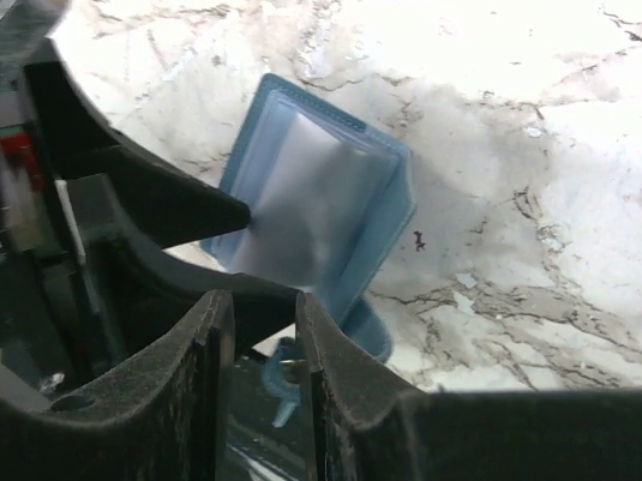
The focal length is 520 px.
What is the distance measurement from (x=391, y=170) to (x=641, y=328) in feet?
0.374

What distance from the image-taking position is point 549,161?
8.23 inches

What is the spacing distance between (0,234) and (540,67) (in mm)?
192

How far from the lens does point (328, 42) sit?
0.238 metres

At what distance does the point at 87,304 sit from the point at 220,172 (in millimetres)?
146

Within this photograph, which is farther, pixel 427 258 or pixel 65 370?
pixel 427 258

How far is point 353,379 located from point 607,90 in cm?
16.8

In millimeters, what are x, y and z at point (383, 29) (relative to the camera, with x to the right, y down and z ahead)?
(27, -91, 226)

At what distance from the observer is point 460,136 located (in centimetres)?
22.2

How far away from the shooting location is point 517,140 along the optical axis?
0.212 metres

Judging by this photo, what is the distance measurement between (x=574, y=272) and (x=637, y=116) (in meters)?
0.062

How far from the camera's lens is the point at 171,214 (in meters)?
0.227

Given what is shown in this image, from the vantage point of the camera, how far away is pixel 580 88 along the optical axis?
20.0 cm

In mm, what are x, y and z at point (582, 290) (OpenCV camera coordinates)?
(103, 20, 213)

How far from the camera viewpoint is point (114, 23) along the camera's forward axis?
29.1 centimetres

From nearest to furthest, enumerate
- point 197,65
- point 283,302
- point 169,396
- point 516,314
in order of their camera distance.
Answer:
point 169,396, point 283,302, point 516,314, point 197,65

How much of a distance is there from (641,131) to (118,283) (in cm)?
18.6

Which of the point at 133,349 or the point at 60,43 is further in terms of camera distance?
the point at 60,43

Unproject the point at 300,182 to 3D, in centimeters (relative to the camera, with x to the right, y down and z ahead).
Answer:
(-1.0, -2.7, 24.2)

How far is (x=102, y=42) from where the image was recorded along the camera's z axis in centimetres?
29.9

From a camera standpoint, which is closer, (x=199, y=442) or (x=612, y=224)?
(x=199, y=442)

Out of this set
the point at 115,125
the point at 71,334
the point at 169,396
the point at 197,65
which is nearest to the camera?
the point at 169,396

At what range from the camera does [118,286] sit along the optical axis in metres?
0.134
